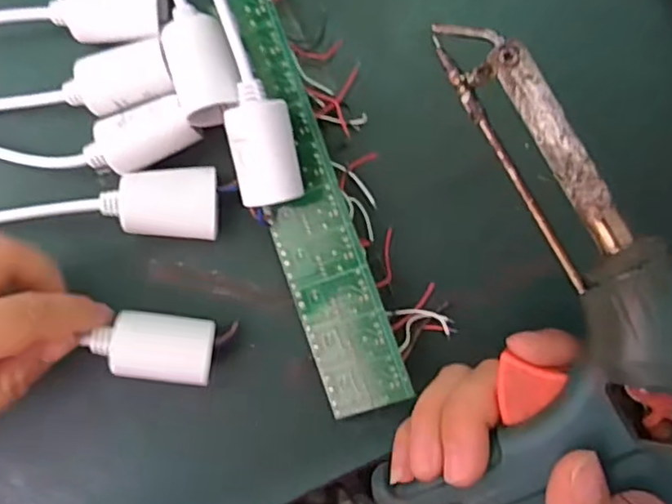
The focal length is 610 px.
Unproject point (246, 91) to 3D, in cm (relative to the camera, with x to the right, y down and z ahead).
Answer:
(-3.8, -6.9, 25.7)

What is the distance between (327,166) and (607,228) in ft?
0.401

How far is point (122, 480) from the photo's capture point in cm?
29.4

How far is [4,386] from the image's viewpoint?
0.248 m

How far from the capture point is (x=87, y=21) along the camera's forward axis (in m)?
0.280

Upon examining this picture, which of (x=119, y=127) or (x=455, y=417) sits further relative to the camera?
(x=119, y=127)

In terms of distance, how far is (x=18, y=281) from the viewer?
0.255 metres

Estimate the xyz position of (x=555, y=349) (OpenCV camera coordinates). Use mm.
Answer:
(79, 35, 224)

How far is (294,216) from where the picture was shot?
0.925 feet

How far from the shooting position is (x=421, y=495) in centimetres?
24.3

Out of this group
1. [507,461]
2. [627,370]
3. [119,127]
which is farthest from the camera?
[119,127]

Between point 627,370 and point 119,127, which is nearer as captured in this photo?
point 627,370

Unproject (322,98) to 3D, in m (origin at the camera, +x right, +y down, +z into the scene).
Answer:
(-0.007, -0.073, 0.287)

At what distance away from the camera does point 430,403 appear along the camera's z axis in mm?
245

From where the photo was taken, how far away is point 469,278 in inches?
11.53

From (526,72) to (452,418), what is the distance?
129 mm

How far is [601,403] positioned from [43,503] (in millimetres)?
255

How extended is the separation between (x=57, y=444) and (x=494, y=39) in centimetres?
26.7

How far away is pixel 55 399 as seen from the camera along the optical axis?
0.299 metres

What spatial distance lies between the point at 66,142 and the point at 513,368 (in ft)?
0.738

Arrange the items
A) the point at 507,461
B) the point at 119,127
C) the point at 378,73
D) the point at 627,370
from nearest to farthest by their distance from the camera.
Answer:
1. the point at 627,370
2. the point at 507,461
3. the point at 119,127
4. the point at 378,73

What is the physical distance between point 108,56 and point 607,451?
0.258 metres

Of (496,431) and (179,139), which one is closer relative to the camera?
(496,431)
